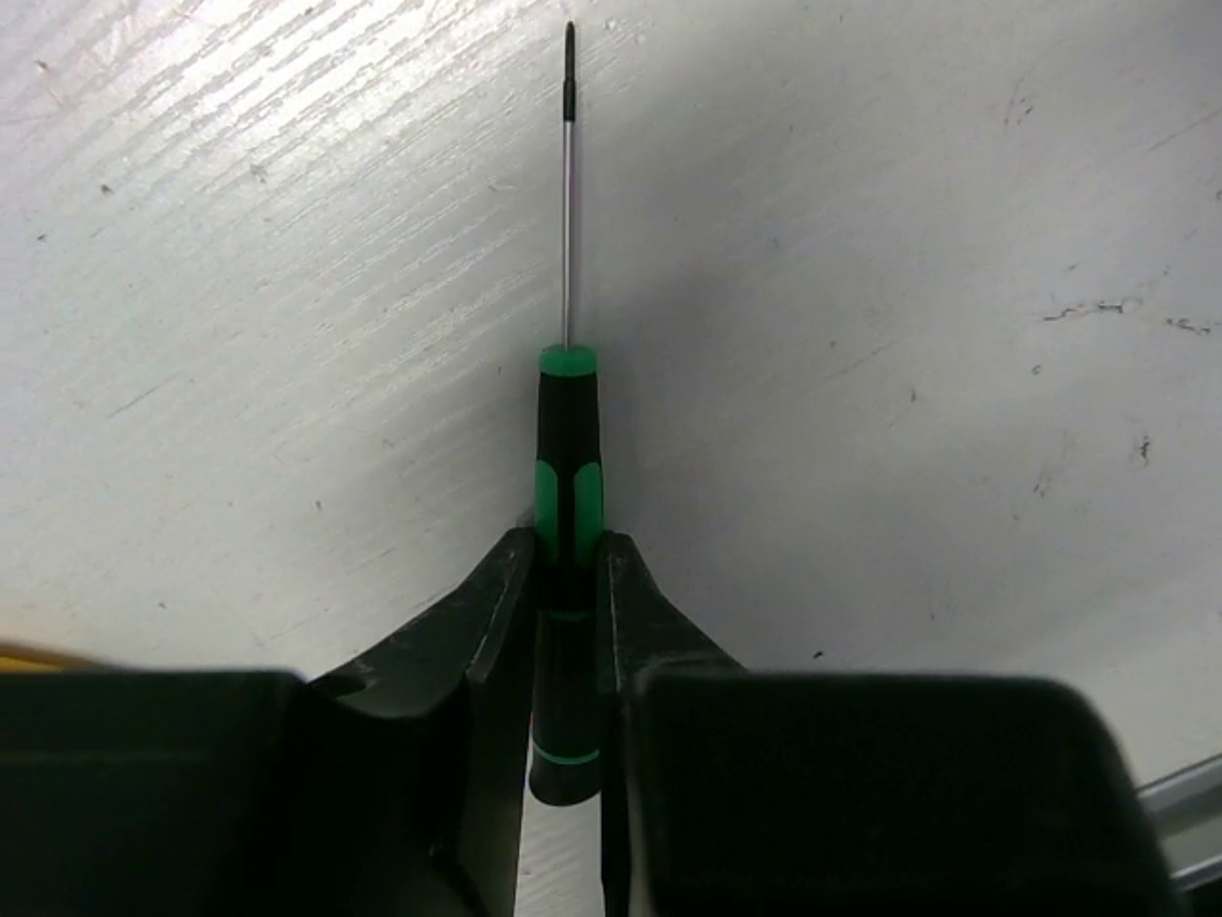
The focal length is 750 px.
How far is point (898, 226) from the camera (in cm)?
12.8
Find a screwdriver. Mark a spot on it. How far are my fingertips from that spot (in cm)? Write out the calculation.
Where the fingertips would meet: pixel (569, 550), depth ≈ 14.9 cm
Screwdriver: pixel (566, 459), depth ≈ 13.2 cm
Ahead = object depth − fingertip depth = 13.2 − 14.9 = -1.7 cm
Right of the fingertips ≈ 0.0 cm
Down from the fingertips ≈ -1.8 cm
Total distance = √(ahead² + right² + down²) = √((-1.7)² + 0.0² + (-1.8)²) = 2.5 cm
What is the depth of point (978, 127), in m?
0.12
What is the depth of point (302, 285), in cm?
12.4
